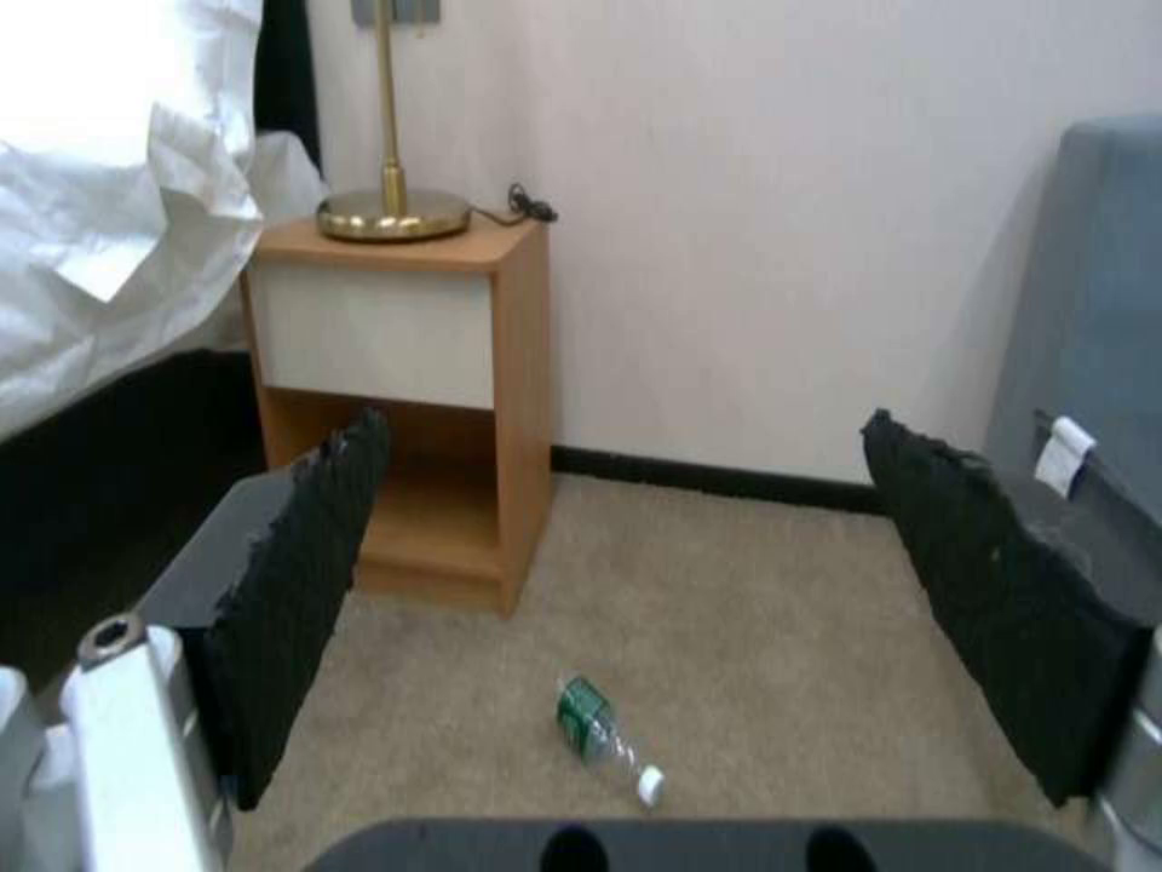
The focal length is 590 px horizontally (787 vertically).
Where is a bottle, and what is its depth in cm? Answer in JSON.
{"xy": [587, 718], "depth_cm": 73.5}
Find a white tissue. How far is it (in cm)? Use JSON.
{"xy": [1063, 458], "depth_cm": 76.4}
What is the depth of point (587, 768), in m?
0.742
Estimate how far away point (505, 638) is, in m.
0.908
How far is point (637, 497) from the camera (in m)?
1.206
